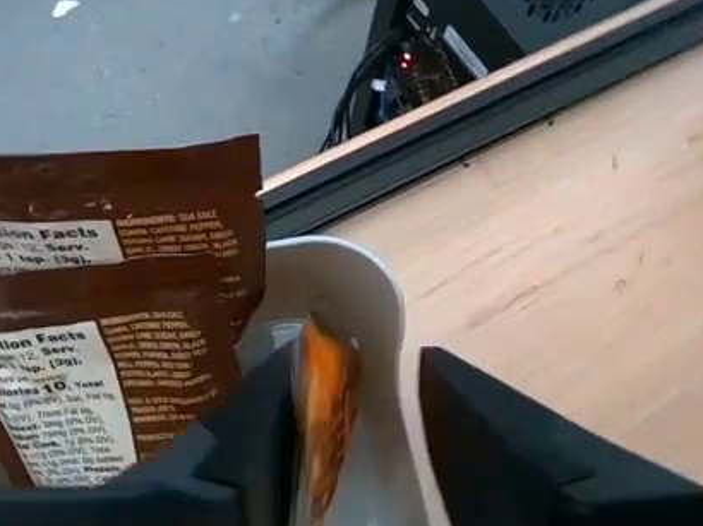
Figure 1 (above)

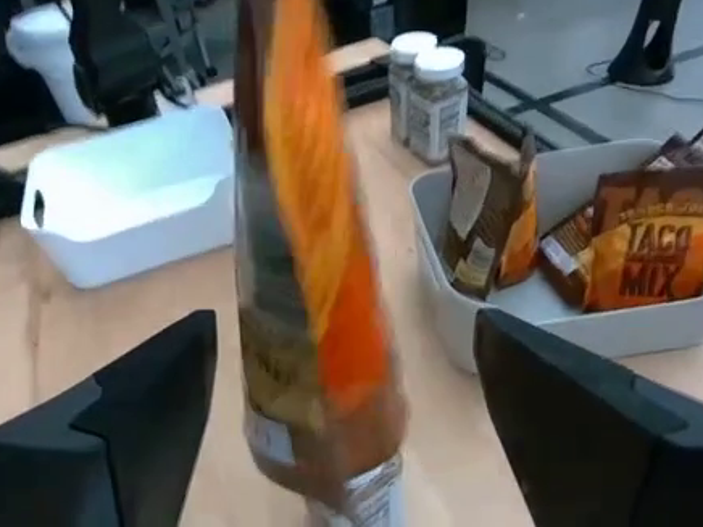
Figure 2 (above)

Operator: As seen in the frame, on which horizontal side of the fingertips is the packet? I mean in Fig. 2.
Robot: right
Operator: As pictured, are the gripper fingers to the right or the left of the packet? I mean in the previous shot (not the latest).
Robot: right
